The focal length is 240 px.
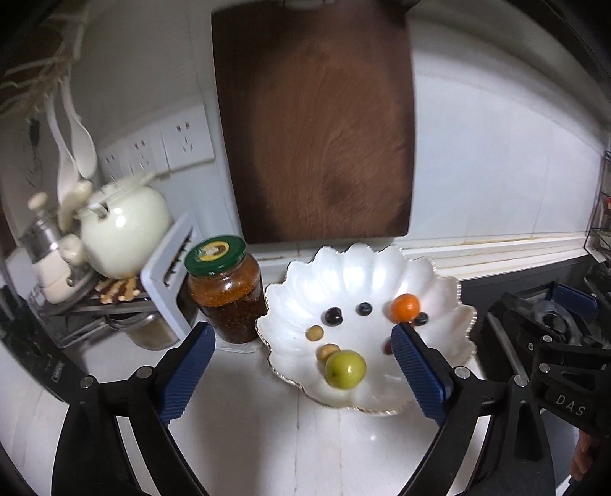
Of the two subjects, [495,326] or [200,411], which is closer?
[200,411]

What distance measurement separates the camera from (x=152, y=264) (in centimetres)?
22.5

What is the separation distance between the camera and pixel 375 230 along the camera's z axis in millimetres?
353

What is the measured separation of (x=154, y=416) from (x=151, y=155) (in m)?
0.40

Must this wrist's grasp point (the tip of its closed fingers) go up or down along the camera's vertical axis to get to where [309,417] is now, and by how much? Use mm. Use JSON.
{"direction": "down", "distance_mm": 154}

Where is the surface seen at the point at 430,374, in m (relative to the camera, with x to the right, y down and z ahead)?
(0.047, 0.042, 0.069)

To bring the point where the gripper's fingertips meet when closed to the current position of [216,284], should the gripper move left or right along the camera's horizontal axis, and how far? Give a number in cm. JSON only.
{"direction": "left", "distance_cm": 10.3}

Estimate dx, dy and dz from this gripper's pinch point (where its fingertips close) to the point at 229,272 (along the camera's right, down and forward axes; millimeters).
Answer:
(-86, -19, 138)

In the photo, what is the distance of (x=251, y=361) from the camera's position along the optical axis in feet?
1.00

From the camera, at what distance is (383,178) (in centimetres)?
30.7

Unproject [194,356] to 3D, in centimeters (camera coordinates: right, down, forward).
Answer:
(-4.6, 4.2, 8.7)

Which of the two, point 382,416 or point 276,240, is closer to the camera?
point 382,416

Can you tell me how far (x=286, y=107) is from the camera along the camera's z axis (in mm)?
257

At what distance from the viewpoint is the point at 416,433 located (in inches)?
7.50

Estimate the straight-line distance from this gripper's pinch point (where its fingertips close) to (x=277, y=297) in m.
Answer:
0.20

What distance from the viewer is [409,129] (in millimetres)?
262

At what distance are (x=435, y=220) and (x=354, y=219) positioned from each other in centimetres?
16.6

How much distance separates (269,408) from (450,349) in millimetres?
239

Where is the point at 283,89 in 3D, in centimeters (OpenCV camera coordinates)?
(-2.5, -21.6, 24.3)

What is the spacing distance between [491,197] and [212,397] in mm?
584

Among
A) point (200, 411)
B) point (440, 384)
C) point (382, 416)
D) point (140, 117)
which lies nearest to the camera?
point (440, 384)

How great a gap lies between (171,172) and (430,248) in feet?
1.61

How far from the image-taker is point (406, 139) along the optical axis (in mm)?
271

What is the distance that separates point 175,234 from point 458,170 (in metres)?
0.46

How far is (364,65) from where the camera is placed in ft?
0.71

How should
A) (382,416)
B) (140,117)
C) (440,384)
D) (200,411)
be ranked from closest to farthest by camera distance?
(440,384) → (382,416) → (200,411) → (140,117)
